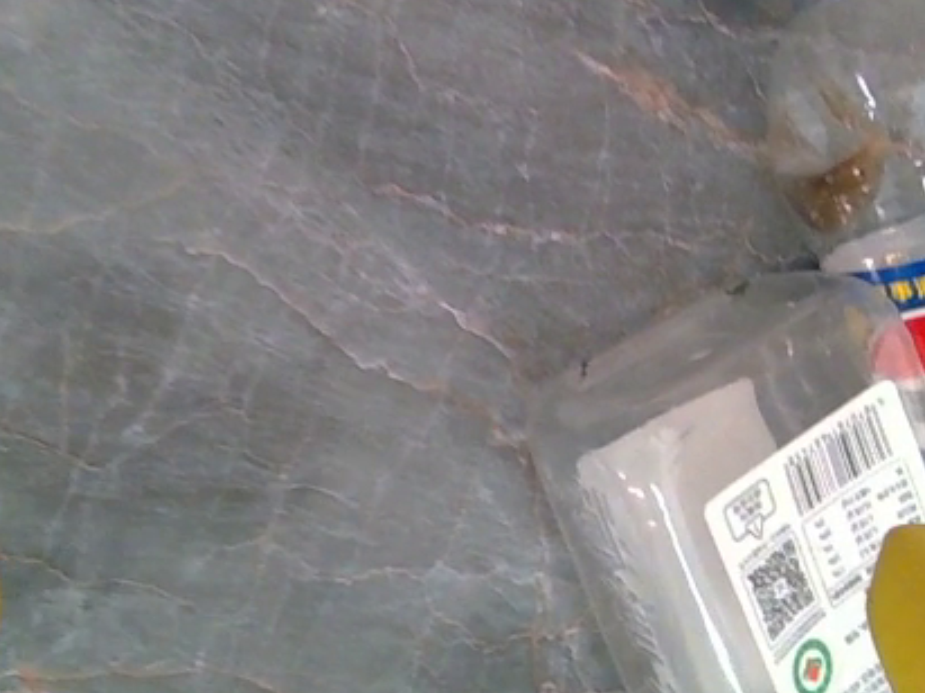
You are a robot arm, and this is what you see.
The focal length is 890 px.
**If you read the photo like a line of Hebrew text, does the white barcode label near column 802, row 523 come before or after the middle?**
Before

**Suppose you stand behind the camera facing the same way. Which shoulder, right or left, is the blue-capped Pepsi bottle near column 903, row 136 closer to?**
Right

